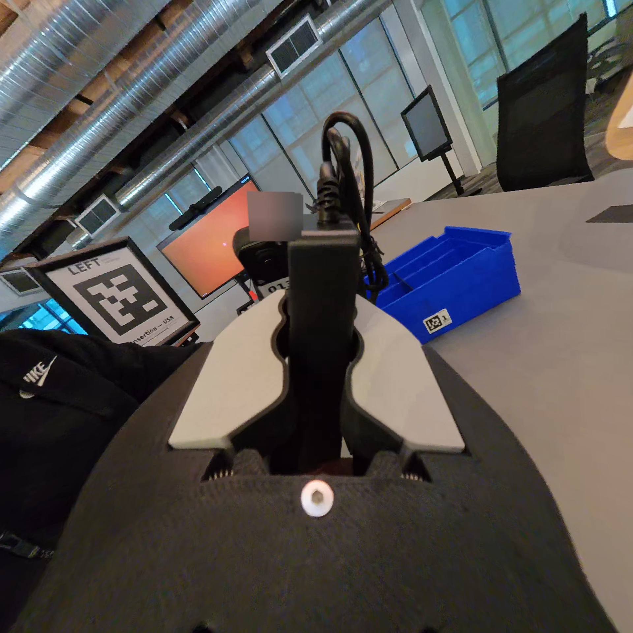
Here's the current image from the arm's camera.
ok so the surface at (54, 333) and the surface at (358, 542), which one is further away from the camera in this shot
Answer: surface at (54, 333)
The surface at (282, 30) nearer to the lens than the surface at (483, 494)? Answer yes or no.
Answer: No.
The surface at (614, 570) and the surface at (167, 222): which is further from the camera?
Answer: surface at (167, 222)
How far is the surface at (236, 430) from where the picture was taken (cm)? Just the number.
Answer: 6.5
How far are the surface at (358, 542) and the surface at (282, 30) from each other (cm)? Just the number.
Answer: 529.4
